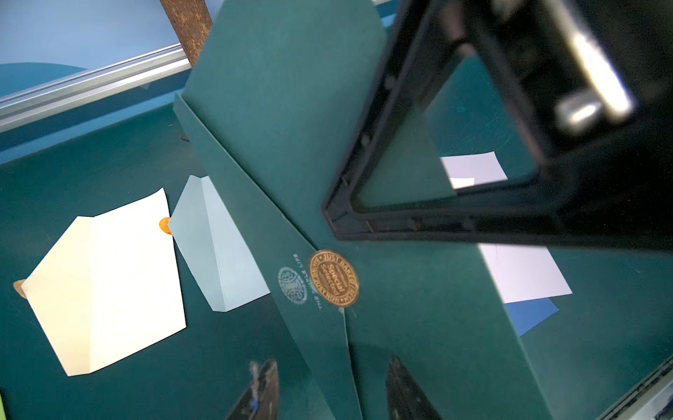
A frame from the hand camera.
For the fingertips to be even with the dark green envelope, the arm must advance 4.8 centimetres.
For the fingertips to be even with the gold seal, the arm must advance 2.7 centimetres.
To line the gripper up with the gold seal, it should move 0.1 centimetres to the right and 1.8 centimetres up.
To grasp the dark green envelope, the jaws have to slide left.
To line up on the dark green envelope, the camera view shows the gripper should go up.
